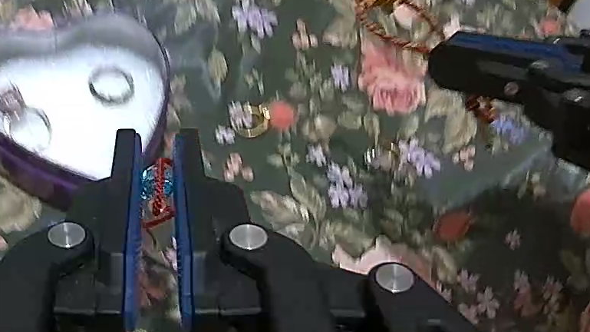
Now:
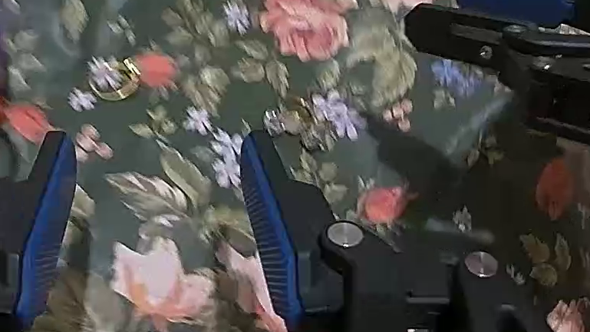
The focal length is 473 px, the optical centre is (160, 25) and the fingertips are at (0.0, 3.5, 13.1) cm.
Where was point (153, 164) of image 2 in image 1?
[283, 186]
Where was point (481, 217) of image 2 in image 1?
[527, 236]
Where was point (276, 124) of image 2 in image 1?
[373, 161]
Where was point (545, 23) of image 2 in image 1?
[572, 67]
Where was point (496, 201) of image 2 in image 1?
[539, 224]
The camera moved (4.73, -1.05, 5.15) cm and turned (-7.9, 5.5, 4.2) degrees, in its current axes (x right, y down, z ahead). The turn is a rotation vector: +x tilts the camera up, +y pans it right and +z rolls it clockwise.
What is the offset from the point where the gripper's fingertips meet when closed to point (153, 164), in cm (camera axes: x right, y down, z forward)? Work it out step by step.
In image 1: (283, 186)
Lens distortion: too large to triangulate
Estimated depth ≈ 18.6 cm
Right of the camera = (x - centre x) · depth / focal length = (153 - 160) · 18.6 / 473 = -0.3 cm
Down from the camera = (y - centre y) · depth / focal length = (164 - 25) · 18.6 / 473 = 5.5 cm
Offset = (right, down, depth) - fingertips = (-0.3, 5.5, 18.6) - (0.0, 3.5, 13.1) = (-0.3, 2.0, 5.5) cm
Between the fingers? no
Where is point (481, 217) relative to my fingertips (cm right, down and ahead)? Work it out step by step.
In image 1: (527, 236)
Lens distortion: too large to triangulate
Estimated depth ≈ 16.2 cm
Right of the camera ≈ 14.3 cm
Down from the camera ≈ 8.5 cm
Offset = (right, down, depth) - fingertips = (14.3, 8.5, 16.2) - (0.0, 3.5, 13.1) = (14.3, 5.0, 3.1) cm
Between the fingers? no
